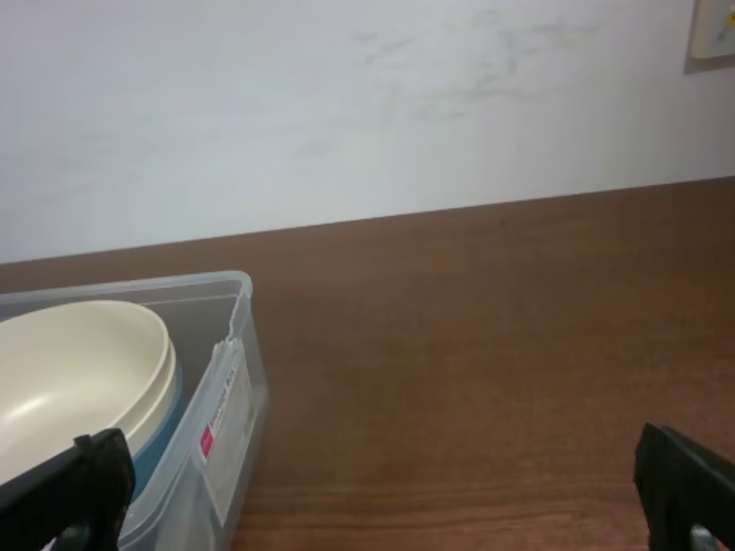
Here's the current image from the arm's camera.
[request] Give the depth of pixel (686, 52) relative to the camera.
(A) 53.6 cm
(B) 28.8 cm
[reply] (A)
[request] Give me the range from the camera to the small red-and-white label at (209, 441).
(A) 34.5 cm
(B) 16.9 cm
(C) 49.4 cm
(D) 24.1 cm
[reply] (D)
[request] which one closer to camera, pixel (669, 369) or pixel (723, 443)?
(A) pixel (723, 443)
(B) pixel (669, 369)
[reply] (A)
